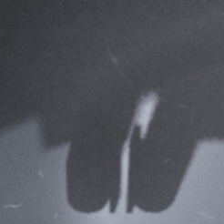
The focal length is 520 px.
Q: I want the one farther from the camera, the surface at (106, 30) or the bowl at (166, 125).
Options: the bowl at (166, 125) | the surface at (106, 30)
A: the bowl at (166, 125)
Q: I want the one farther from the camera, the surface at (169, 129) or the surface at (78, 6).
Options: the surface at (169, 129) | the surface at (78, 6)
A: the surface at (169, 129)
Q: Tell me how far into the scene the surface at (170, 37) sits, measured from the camera.
Options: 1.5 in | 5.0 in | 3.3 in | 2.2 in
A: 5.0 in
Q: does the surface at (221, 5) exceed 10 in in distance from the camera
Options: Yes | No
A: No
Q: What distance separates the surface at (199, 83) from the camera?
Options: 3.2 in | 5.3 in | 2.0 in
A: 5.3 in
Q: Quick one: depth of the surface at (183, 128)?
Options: 8.9 in | 3.4 in | 14.5 in | 5.5 in
A: 5.5 in
